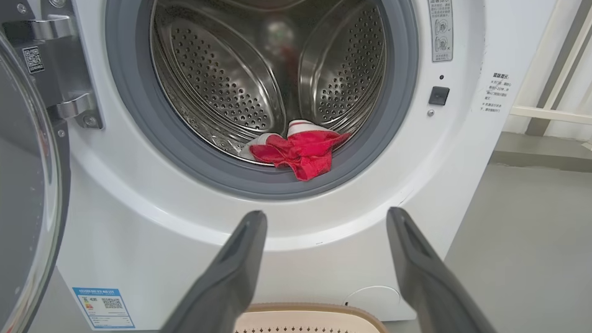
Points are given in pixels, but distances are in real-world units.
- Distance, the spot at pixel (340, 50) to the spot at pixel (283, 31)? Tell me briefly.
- Around 126mm.
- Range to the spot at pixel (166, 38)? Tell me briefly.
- Maybe 605mm.
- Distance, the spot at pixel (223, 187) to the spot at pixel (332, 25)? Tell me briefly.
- 414mm or so.
